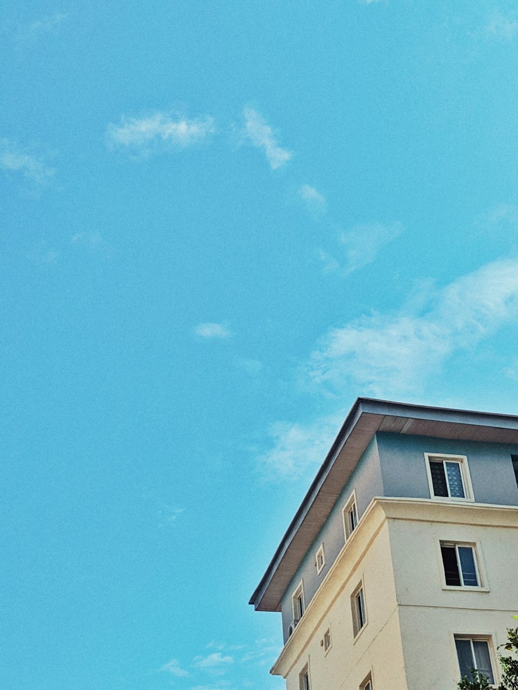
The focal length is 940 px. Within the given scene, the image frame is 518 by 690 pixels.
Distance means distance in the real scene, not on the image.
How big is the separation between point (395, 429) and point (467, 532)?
4.98 meters

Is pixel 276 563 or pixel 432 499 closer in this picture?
pixel 432 499

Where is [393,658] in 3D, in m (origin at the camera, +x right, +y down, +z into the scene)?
(4.69, 10.94, 32.88)

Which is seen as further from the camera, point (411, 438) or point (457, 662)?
point (411, 438)

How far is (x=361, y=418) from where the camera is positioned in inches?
1478

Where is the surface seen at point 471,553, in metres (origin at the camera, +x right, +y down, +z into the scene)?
(8.07, 7.93, 35.84)

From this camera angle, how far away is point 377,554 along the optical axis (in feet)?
118

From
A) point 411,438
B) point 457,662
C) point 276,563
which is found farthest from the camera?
point 276,563

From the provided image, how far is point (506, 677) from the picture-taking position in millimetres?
25234

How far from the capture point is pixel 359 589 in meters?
37.3

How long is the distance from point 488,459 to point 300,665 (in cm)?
1311

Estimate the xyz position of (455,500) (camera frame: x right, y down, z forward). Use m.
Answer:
(7.65, 6.06, 36.75)

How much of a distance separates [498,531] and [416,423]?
5.24 metres

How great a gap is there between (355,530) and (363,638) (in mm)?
4098

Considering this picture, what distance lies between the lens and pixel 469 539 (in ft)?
118

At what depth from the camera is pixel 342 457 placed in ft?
130

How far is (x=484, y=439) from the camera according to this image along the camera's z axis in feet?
129

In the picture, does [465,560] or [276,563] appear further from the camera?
[276,563]

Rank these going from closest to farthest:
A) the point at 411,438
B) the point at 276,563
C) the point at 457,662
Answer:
the point at 457,662 → the point at 411,438 → the point at 276,563

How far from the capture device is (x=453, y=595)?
34.1 metres

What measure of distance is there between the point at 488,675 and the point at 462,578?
3715mm

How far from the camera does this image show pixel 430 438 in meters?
38.7

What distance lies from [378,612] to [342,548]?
14.5 ft
